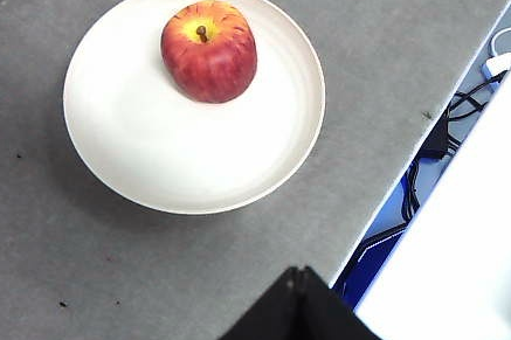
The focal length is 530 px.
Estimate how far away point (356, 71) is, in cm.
46.0
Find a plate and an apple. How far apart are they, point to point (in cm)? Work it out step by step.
Plate: pixel (177, 153), depth ≈ 41.9 cm
Apple: pixel (208, 47), depth ≈ 40.2 cm
Gap across the image ≈ 8.5 cm
Depth gap = 41.9 − 40.2 = 1.7 cm
Straight-line distance = √(gap across the image² + depth gap²) = √(8.5² + 1.7²) = 8.7 cm
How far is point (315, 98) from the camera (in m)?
0.431
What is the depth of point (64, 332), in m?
0.380
